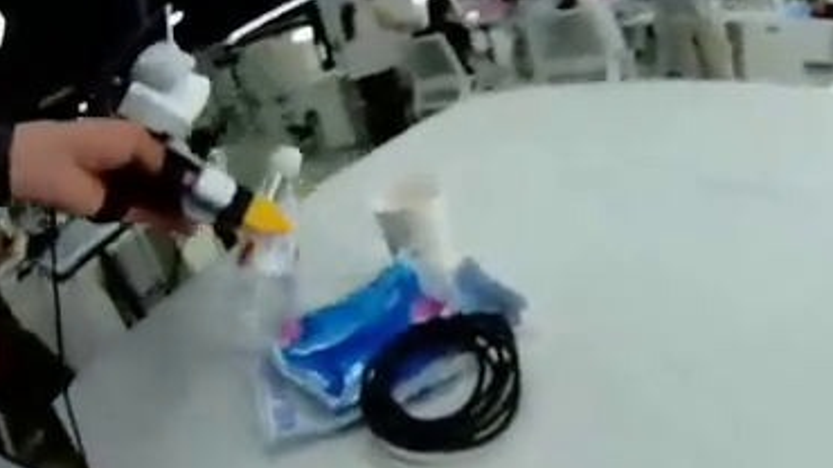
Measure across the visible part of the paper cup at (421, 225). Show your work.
Real size ≈ 5.8 cm
Edges: (385, 238), (447, 217)
Apparent size = sqrt((447 - 385)^2 + (238 - 217)^2) = 65 px
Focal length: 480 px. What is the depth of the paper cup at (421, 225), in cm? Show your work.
Depth = focal length * real size / apparent size = 480 * 5.8 / 65 = 42.8 cm
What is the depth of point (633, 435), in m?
0.254
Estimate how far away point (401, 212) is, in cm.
39.9
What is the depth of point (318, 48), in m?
4.724
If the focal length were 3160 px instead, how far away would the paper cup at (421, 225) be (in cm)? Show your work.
Depth = focal length * real size / apparent size = 3160 * 5.8 / 65 = 282.0 cm
